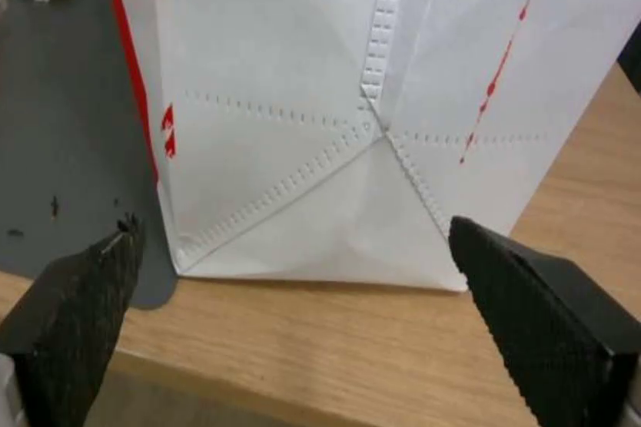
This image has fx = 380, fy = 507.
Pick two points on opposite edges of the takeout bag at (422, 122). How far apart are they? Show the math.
Physical size ~ 21.2 cm
Opposite edges: (150, 122), (576, 122)
Size in the image = 576 - 150 = 426 px
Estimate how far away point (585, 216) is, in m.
0.301
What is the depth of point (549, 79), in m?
0.165
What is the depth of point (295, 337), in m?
0.225
